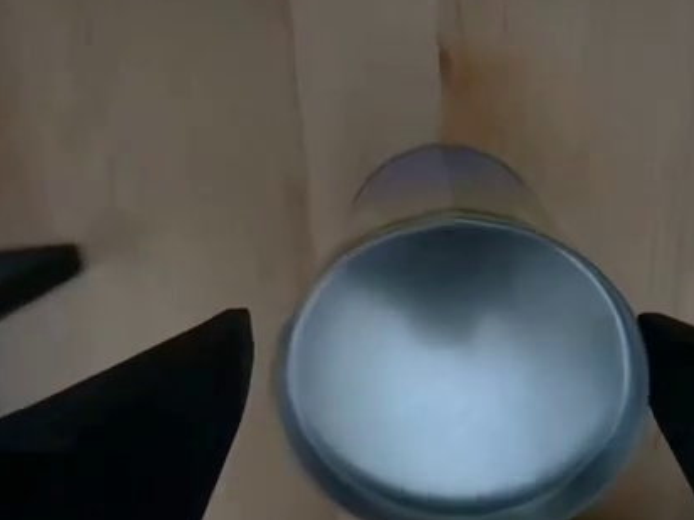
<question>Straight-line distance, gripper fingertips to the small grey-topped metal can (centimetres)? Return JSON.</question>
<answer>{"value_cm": 1.5}</answer>
